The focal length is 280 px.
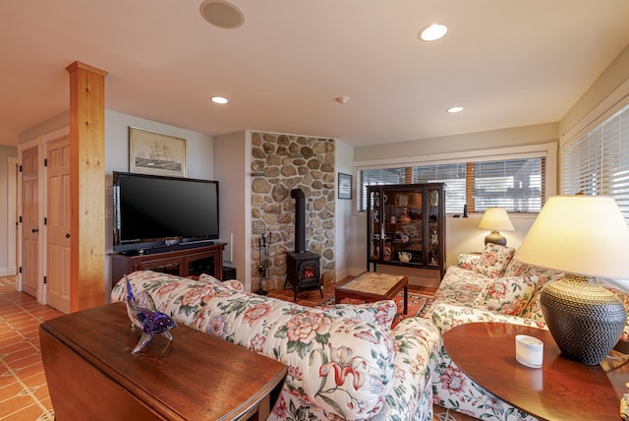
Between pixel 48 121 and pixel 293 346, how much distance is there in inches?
174

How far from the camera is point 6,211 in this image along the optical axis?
186 inches

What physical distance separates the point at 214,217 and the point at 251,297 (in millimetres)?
2971

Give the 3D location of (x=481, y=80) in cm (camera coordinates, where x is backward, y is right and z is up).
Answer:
(-237, 140, 110)

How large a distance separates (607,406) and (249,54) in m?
2.44

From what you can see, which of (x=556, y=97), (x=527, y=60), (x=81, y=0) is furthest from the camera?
(x=556, y=97)

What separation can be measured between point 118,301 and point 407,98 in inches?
111

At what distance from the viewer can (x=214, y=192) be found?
3.89 m

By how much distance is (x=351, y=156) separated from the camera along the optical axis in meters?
4.93

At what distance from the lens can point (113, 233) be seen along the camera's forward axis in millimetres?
2961

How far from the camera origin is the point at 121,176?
9.64ft

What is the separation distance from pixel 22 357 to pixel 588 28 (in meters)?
4.67

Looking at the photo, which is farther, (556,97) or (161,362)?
(556,97)

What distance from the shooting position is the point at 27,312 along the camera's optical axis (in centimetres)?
323

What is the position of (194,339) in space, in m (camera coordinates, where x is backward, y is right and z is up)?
(-0.97, -0.42, -0.45)

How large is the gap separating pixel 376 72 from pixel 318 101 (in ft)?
2.54

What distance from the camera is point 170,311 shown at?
1.21 m

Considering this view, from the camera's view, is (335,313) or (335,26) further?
(335,26)

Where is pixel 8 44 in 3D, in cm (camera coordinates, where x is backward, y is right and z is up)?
(-184, -200, 108)

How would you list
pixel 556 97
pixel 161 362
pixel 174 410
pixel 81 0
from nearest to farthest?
pixel 174 410
pixel 161 362
pixel 81 0
pixel 556 97

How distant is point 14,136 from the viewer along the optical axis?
417 centimetres

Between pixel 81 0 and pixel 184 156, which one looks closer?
pixel 81 0

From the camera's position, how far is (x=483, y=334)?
1.35 metres
